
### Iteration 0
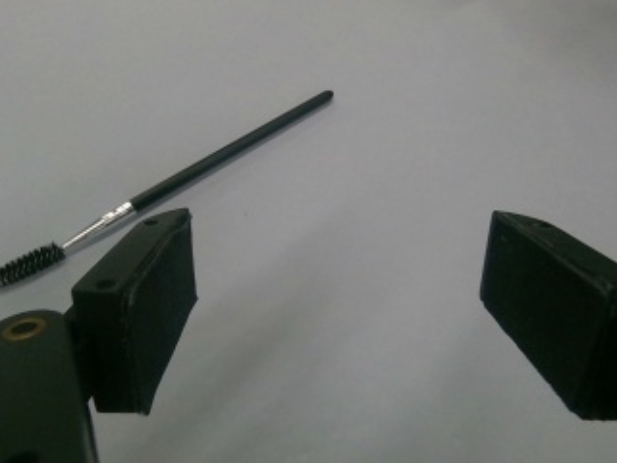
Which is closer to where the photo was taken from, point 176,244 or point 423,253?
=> point 176,244
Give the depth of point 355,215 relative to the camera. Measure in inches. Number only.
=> 7.4

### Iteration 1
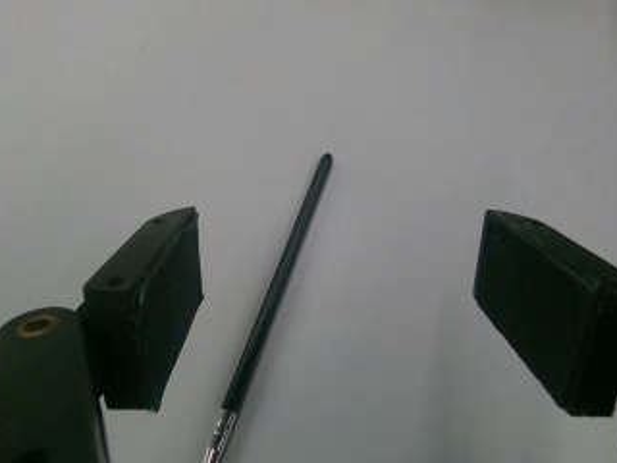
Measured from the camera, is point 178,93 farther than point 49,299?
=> yes
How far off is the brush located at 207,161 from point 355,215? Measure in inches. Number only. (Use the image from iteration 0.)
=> 2.7

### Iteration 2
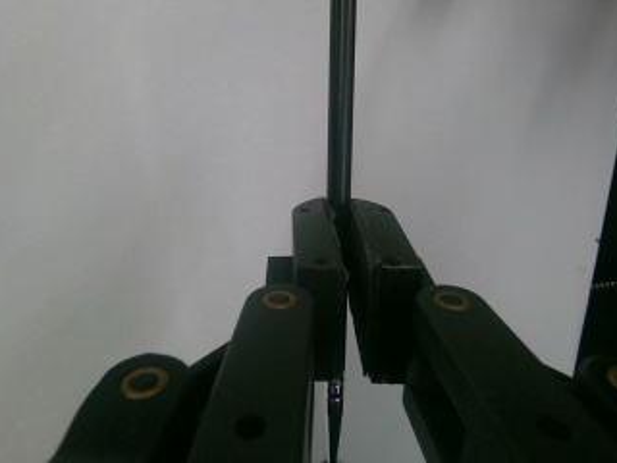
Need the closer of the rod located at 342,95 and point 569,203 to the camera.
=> rod located at 342,95
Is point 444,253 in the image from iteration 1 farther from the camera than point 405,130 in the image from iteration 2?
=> no
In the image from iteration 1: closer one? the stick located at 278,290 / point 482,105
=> stick located at 278,290
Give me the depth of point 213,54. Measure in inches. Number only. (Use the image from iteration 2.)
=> 7.6
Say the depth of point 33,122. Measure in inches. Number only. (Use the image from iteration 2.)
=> 6.7
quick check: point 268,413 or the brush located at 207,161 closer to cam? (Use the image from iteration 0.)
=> point 268,413
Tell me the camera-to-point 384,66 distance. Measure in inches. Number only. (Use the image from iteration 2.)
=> 8.5
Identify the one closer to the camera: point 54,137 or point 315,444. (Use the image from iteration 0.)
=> point 315,444
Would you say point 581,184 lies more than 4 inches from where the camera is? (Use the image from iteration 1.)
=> yes
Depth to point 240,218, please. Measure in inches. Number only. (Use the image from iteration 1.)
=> 7.0
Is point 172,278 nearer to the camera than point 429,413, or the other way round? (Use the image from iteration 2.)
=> point 429,413
